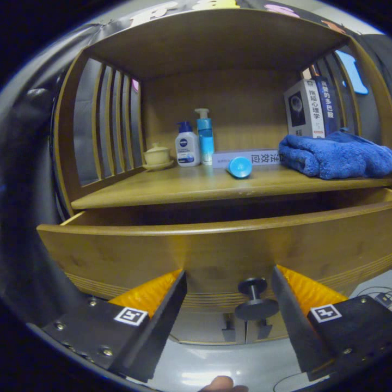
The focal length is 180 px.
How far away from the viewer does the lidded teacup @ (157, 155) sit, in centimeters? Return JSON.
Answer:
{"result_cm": 46.6}
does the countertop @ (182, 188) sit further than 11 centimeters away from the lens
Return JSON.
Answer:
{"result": true}
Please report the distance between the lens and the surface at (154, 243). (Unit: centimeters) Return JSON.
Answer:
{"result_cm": 14.1}
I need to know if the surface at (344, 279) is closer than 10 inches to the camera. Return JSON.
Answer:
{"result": true}
